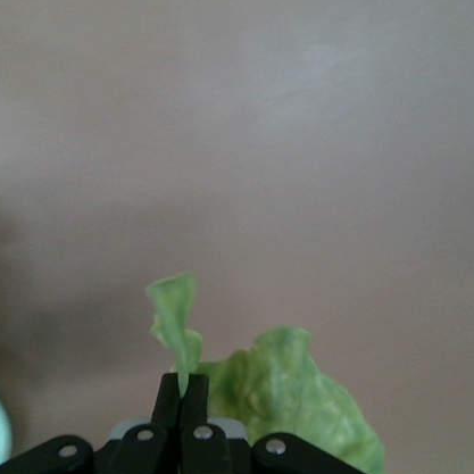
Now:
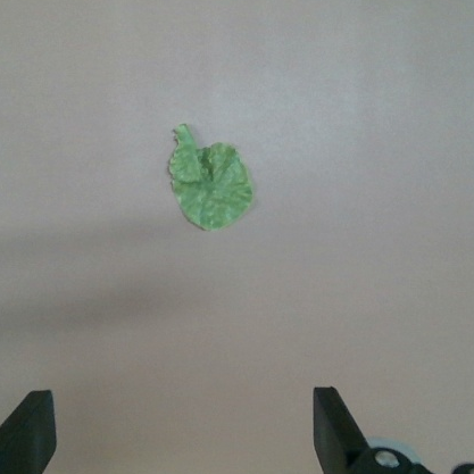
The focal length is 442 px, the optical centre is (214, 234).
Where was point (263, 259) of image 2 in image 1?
[436, 202]
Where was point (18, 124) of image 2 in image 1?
[144, 95]
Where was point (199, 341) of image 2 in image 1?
[374, 305]
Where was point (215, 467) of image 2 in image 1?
[405, 439]
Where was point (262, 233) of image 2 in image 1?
[432, 172]
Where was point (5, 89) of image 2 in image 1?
[123, 57]
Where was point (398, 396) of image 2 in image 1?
out of view
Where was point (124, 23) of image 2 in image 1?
out of view
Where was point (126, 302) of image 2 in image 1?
[289, 275]
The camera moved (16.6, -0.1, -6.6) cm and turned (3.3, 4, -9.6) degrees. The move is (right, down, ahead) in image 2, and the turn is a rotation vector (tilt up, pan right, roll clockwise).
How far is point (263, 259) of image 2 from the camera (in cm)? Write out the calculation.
Same point in image 1: (436, 202)
Lens distortion: small
Corrected for the turn = (436, 202) rotated by (-3.3, -4, 9.6) degrees = (399, 262)
Parallax in x = 399 - 263 = 136 px
Pixels from centre = 399 - 214 = 185 px
Depth = (focal length * move right - pixels from centre * move ahead) / parallax = (442 * 16.6 - 185 * (-6.6)) / 136 = (7337.2 - (-1221)) / 136 = 8558.2 / 136 = 62.9 cm
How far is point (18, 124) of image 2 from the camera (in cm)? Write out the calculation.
Same point in image 1: (144, 95)
Lens distortion: small
Corrected for the turn = (144, 95) rotated by (-3.3, -4, 9.6) degrees = (136, 109)
Parallax in x = 136 - 18 = 118 px
Pixels from centre = 136 - 214 = -78 px
Depth = (focal length * move right - pixels from centre * move ahead) / parallax = (442 * 16.6 - (-78) * (-6.6)) / 118 = (7337.2 - 514.8) / 118 = 6822.4 / 118 = 57.8 cm
